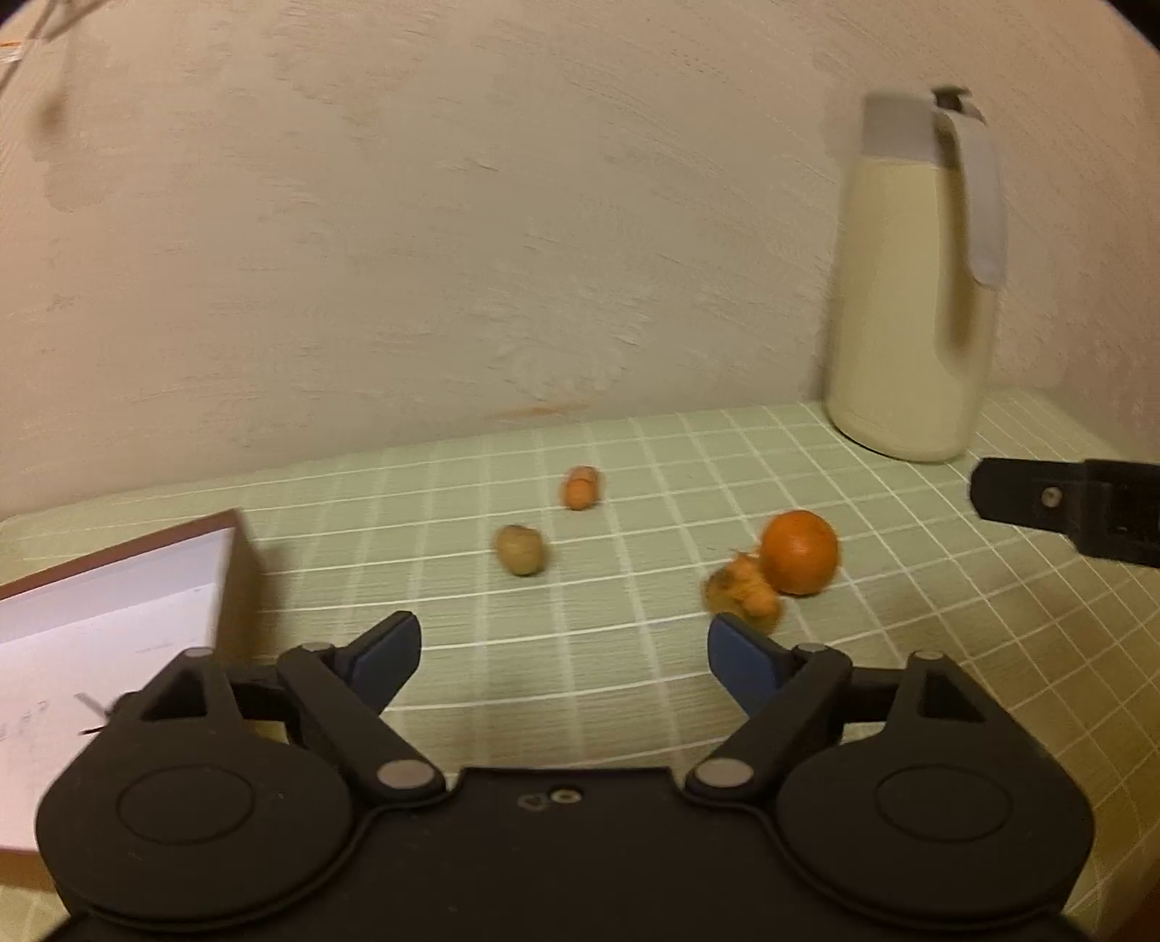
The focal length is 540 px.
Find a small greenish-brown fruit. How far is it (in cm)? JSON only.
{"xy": [521, 548], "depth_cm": 26.6}
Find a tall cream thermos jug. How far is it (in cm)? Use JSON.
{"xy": [924, 227], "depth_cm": 25.4}
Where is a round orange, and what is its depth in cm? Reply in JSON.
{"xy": [799, 554], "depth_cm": 23.1}
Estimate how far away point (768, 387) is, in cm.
44.4
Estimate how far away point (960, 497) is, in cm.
29.9
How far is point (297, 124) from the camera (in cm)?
28.8
